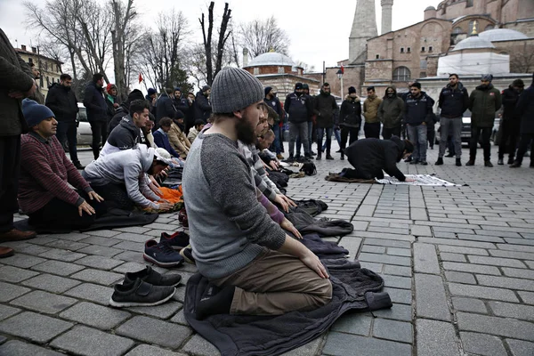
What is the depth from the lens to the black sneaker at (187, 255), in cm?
336.7
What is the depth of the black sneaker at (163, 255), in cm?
336.1
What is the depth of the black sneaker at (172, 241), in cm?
368.2
